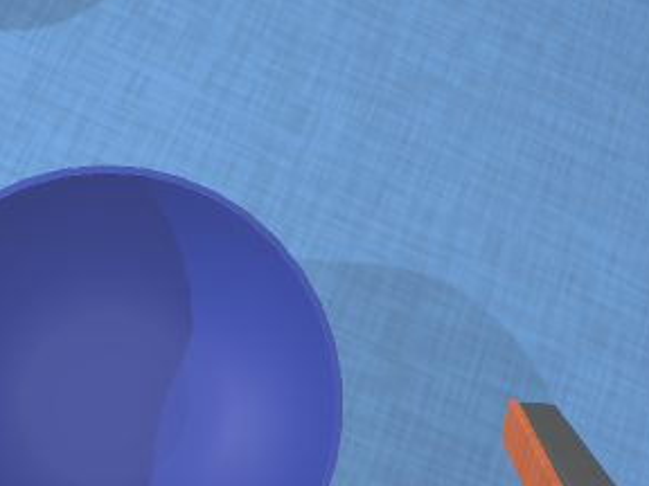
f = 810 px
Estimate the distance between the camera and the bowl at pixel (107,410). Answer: 31.4 centimetres
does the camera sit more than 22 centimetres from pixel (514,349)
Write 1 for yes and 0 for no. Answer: 1
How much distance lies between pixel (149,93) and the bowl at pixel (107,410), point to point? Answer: 13.8 centimetres
